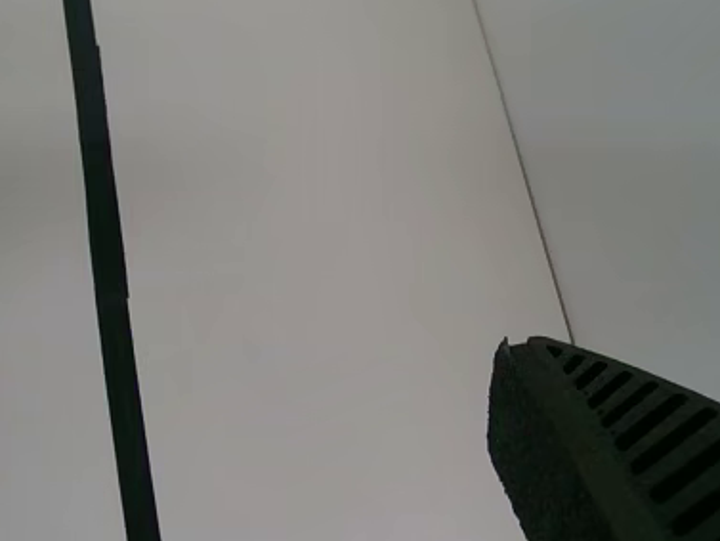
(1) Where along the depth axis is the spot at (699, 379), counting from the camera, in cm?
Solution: 45.2 cm.
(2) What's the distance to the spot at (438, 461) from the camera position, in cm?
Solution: 47.4 cm.
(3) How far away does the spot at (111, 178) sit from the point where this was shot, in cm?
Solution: 46.2 cm.
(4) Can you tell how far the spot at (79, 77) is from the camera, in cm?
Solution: 47.9 cm.
